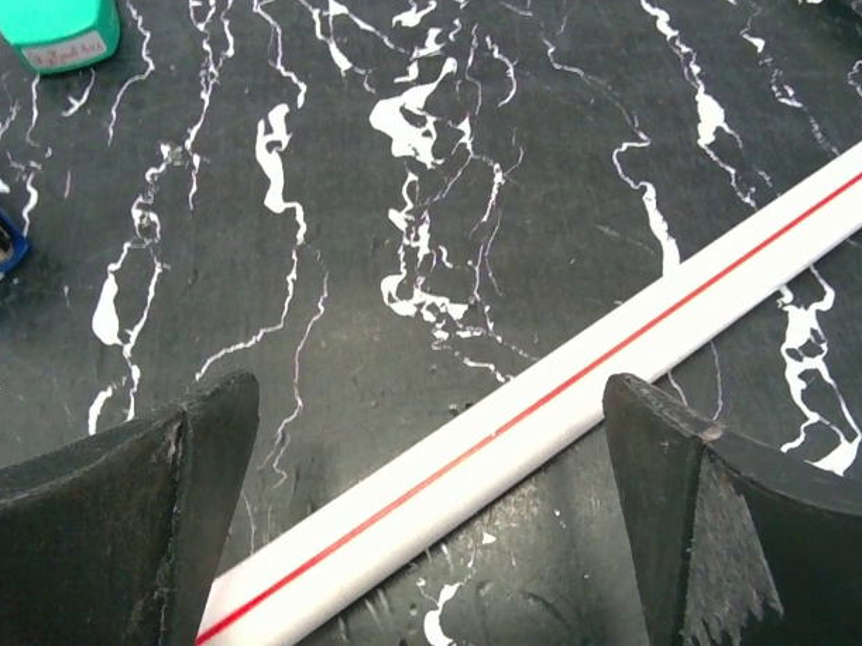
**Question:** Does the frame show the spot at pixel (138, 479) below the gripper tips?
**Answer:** Yes.

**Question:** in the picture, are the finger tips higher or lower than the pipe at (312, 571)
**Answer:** In the picture, the finger tips appear higher than the pipe at (312, 571).

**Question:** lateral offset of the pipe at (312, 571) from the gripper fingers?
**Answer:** Just about 3.1 cm left.

